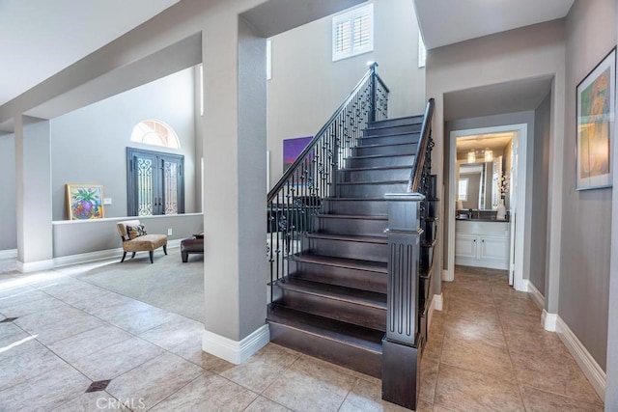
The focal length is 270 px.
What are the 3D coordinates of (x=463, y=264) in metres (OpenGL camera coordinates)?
(2.84, -1.08, -4.95)

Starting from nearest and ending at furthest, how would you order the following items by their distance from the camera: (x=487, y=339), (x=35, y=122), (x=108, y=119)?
(x=487, y=339), (x=35, y=122), (x=108, y=119)

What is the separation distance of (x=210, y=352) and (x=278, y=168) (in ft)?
17.1

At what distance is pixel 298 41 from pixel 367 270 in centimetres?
632

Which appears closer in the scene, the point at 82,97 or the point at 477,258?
the point at 82,97

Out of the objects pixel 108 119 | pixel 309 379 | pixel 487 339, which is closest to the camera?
pixel 309 379

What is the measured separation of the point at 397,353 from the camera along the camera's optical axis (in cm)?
159

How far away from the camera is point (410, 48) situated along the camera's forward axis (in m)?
5.22

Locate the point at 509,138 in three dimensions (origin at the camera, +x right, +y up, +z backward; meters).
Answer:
(3.37, 1.14, -4.53)

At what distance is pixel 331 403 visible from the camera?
1577 millimetres

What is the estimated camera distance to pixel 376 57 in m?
5.54

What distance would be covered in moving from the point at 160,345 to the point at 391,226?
208 cm

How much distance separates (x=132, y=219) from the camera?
5.67 metres

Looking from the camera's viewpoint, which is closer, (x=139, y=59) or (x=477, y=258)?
(x=139, y=59)

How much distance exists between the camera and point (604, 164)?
1.70 meters

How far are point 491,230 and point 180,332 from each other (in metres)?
4.87

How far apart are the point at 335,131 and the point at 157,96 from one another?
249 inches

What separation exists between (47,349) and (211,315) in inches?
53.8

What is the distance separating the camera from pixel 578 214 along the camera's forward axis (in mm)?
2066

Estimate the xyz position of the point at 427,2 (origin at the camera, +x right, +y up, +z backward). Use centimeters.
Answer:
(97, 168, -222)

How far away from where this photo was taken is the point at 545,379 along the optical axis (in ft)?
5.98

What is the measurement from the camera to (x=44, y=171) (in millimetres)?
4523

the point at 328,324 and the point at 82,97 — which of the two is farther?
the point at 82,97
